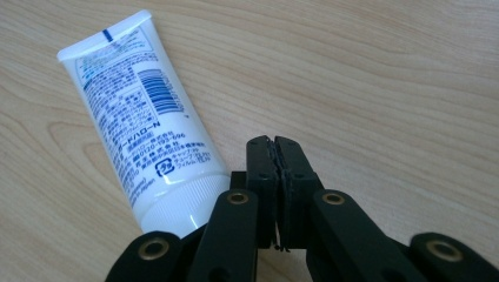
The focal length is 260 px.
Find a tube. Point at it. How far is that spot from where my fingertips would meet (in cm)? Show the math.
Where the fingertips would meet: pixel (269, 155), depth ≈ 11.2 cm
Tube: pixel (171, 169), depth ≈ 11.5 cm
Forward = object depth − fingertip depth = 11.5 − 11.2 = 0.3 cm
Right of the fingertips ≈ -4.4 cm
Down from the fingertips ≈ 0.6 cm
Total distance = √(forward² + right² + down²) = √(0.3² + (-4.4)² + 0.6²) = 4.5 cm
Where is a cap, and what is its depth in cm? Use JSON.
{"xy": [179, 214], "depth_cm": 9.0}
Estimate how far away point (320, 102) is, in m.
0.138
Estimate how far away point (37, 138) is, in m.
0.143
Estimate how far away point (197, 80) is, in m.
0.149
